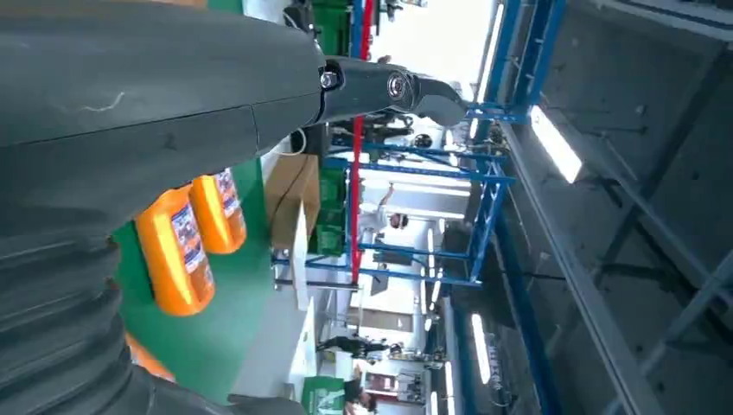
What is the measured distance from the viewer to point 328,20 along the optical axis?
2010 millimetres
